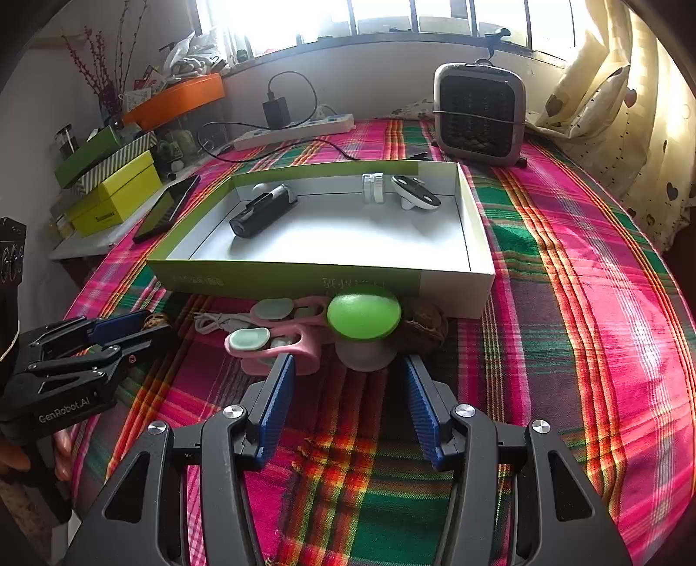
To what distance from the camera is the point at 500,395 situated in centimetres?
10.8

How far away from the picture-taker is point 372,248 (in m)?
0.189

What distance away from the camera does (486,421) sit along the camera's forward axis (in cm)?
6.9

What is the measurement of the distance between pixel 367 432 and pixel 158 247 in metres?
0.203

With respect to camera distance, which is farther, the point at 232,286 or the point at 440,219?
the point at 440,219

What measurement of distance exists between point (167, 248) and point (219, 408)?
14.4 centimetres

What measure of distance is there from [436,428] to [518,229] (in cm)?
19.0

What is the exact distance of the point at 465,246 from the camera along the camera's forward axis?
6.96 inches

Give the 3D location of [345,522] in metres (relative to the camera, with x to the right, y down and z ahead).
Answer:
(0.000, 0.096, 0.081)

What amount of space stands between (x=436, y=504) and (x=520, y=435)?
0.156 feet

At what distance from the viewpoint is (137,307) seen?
0.192 metres

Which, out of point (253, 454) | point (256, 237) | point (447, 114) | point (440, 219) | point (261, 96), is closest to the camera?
point (253, 454)

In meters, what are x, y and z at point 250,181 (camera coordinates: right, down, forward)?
(-0.103, -0.119, 0.260)

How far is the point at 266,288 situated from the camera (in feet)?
0.508

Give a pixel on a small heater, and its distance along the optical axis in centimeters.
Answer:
(479, 114), 23.5 centimeters

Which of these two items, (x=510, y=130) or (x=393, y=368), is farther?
(x=510, y=130)

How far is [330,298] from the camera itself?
0.142 m

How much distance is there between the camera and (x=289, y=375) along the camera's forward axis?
0.352ft
